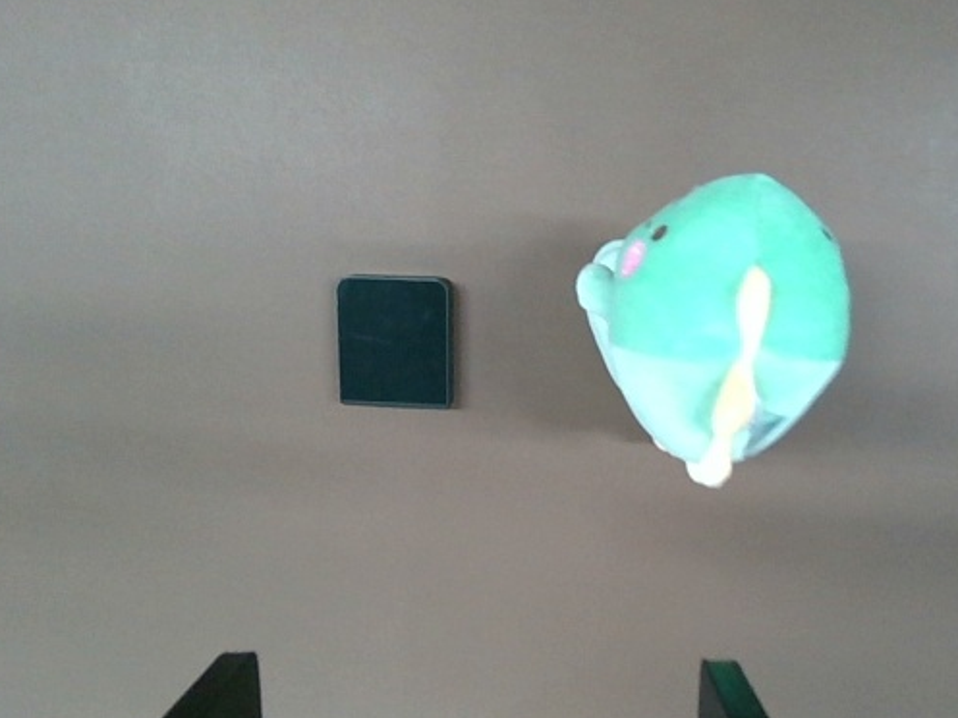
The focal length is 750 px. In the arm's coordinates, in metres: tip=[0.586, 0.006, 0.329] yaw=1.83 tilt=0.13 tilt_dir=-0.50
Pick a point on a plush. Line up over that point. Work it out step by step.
Plush: pixel (717, 305)
Spot straight below the gripper: (558, 391)
Offset right in the picture ≈ 0.072 m
Offset up in the picture ≈ 0.068 m
Picture right, in the arm's axes = (cos(yaw), sin(yaw)) = (cos(1.83), sin(1.83)) = (-0.256, 0.967)
Picture up, in the arm's axes = (-sin(yaw), cos(yaw)) = (-0.967, -0.256)
Move = offset right × picture right + offset up × picture up = 0.072 × (-0.256, 0.967) + 0.068 × (-0.967, -0.256) = (-0.084, 0.052) m
New position = tip + move = (0.586, 0.006) + (-0.084, 0.052) = (0.502, 0.058) m
Length of the move = √((-0.084)² + 0.052²) = 0.099 m
Lined up before the move (within 0.02 m)? 0.099 ≥ 0.02, so no
